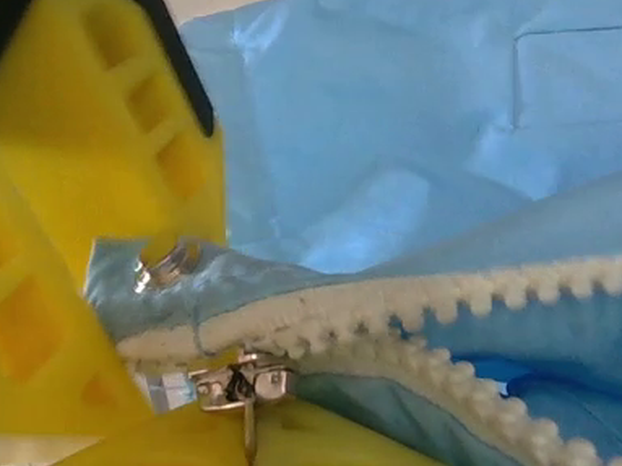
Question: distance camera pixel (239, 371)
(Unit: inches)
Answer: 3.2

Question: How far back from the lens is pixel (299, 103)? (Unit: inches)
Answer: 10.0

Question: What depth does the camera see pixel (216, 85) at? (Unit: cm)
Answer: 26.9

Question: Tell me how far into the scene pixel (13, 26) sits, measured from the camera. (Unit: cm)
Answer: 9.2

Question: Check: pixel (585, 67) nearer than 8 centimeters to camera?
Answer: no

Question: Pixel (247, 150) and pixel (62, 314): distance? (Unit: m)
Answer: 0.188

